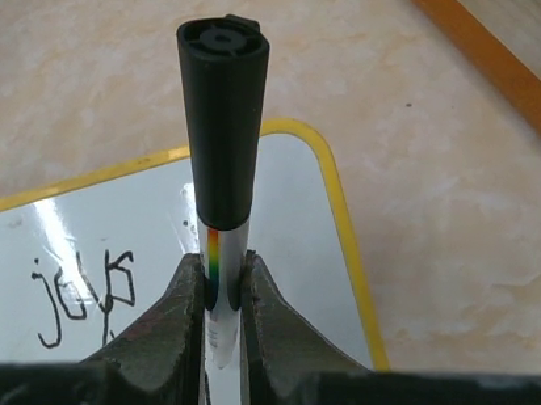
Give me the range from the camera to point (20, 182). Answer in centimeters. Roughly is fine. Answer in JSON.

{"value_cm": 45}

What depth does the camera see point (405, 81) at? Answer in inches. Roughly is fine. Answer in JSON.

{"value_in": 15}

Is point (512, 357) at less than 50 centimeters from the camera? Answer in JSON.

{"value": true}

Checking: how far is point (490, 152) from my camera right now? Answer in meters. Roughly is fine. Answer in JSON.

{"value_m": 0.33}

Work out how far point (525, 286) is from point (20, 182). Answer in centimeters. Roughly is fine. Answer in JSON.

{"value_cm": 40}

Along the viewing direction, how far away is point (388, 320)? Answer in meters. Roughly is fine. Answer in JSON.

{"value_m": 0.30}

